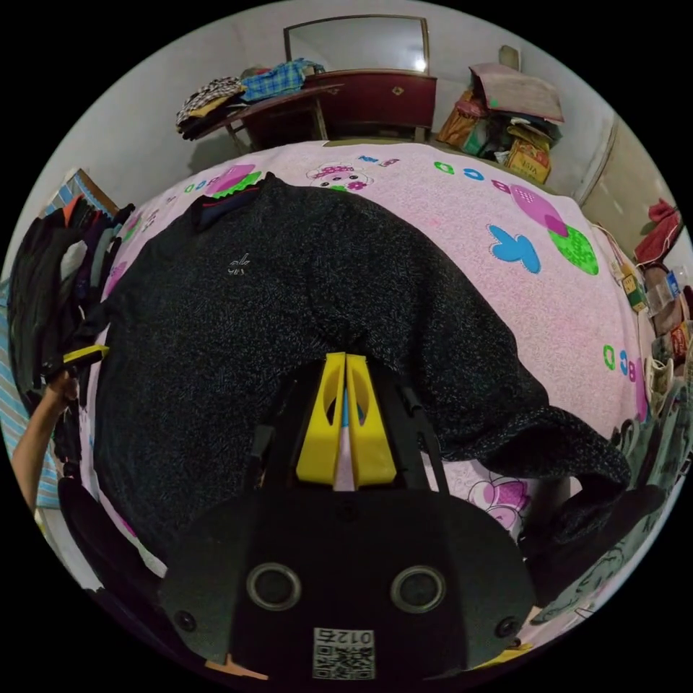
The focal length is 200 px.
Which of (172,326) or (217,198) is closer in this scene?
(172,326)

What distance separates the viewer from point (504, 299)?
0.200 metres

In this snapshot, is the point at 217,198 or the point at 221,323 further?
the point at 217,198

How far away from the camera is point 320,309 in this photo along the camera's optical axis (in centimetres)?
20.8

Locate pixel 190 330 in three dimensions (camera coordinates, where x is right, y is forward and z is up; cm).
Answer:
(-21.2, 22.9, 3.3)

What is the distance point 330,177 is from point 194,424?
456mm

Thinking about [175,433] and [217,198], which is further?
[217,198]

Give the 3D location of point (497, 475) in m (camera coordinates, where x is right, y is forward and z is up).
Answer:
(0.154, 0.154, -0.123)

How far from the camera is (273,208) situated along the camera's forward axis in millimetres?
269

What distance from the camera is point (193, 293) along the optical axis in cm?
24.7

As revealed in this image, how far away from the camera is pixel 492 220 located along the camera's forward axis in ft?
0.762

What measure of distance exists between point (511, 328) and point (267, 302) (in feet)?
0.937

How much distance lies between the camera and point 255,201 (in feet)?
0.901

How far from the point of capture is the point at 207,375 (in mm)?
209

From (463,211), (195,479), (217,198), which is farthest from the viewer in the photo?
(217,198)

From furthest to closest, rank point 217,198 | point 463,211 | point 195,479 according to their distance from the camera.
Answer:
point 217,198, point 463,211, point 195,479

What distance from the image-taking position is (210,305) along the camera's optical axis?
235 millimetres

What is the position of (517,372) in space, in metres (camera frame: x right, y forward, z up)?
(0.163, 0.155, -0.016)

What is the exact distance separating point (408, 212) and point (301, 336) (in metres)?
0.237

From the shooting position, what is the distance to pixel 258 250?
0.250 m

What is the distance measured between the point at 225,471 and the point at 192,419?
0.075 metres

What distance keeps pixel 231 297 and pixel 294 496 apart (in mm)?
258

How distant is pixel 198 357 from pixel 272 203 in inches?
10.53
